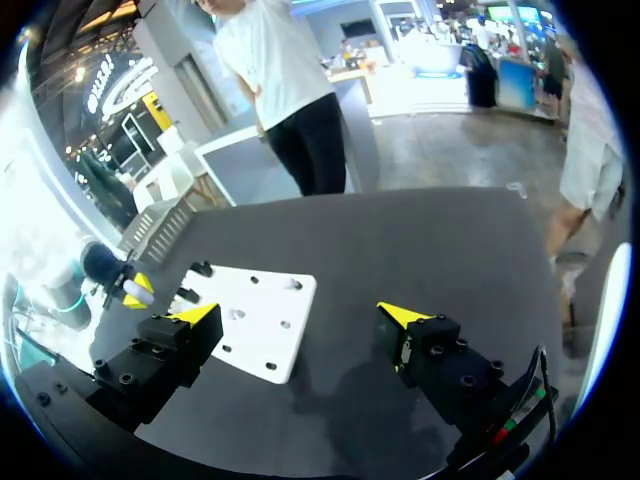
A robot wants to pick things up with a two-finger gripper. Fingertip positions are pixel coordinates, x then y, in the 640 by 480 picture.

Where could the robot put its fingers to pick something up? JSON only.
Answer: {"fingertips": [[186, 306], [195, 286]]}

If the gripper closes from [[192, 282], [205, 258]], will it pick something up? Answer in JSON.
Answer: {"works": true}

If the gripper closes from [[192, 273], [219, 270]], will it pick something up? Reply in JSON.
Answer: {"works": true}

